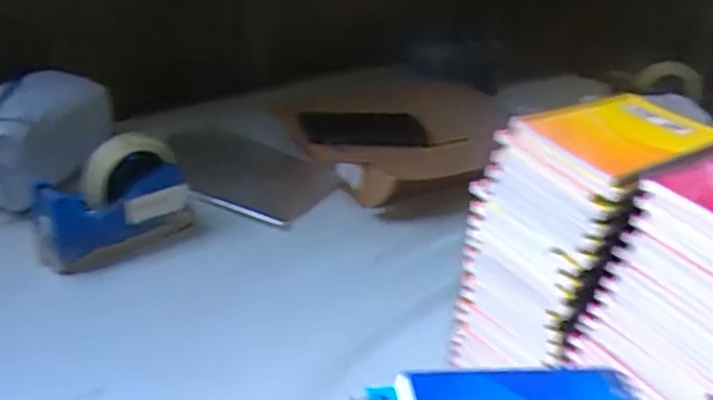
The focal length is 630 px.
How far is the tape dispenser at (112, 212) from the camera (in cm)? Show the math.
Edge pixels: (33, 233), (184, 171)
Physical span ≈ 17.5 cm
Span in the image = √((184 - 33)² + (233 - 171)²) = 163 px
Distance = focal length · physical span / span in the image = 630 · 17.5 / 163 = 67.6 cm
